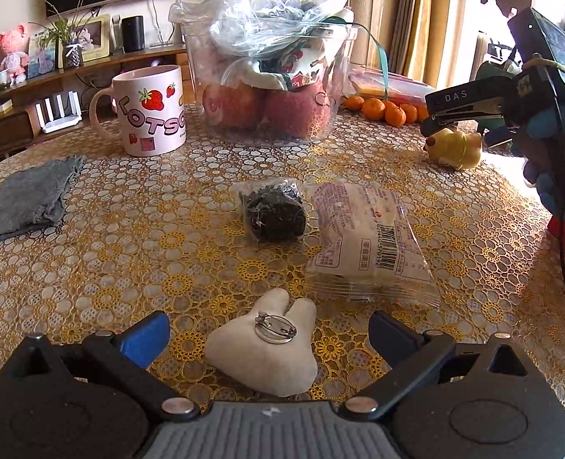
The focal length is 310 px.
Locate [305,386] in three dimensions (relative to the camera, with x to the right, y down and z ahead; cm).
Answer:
(1.1, 6.8, 12.4)

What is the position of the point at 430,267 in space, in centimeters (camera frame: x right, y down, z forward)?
(11.0, 2.7, 21.2)

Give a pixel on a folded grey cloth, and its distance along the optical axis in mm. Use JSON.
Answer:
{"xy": [29, 198], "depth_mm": 240}

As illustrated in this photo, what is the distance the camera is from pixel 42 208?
22.4 cm

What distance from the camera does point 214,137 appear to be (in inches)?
14.54

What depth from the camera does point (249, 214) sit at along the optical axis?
222 mm

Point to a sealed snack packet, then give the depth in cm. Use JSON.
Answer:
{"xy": [369, 240], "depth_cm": 16.8}

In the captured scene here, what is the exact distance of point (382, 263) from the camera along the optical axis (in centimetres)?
16.7

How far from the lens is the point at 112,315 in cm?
16.4

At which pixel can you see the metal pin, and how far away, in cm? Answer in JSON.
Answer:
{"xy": [275, 328], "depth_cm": 13.2}

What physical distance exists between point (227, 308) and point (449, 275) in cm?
15.9

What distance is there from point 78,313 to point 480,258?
30.1 cm

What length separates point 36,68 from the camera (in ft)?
3.972

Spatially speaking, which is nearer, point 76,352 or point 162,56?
point 76,352

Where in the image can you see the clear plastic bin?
(269,85)

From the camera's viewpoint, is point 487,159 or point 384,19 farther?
point 384,19

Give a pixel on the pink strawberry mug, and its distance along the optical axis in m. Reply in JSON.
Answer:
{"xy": [148, 111], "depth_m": 0.295}

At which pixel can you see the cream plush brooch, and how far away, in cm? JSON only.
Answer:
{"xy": [263, 346], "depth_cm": 12.5}

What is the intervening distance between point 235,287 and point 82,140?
357 millimetres

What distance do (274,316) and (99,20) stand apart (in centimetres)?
194.1

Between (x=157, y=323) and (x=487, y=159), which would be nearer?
(x=157, y=323)

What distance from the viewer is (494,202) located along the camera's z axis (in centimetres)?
29.7

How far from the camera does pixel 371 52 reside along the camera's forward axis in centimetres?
146.5
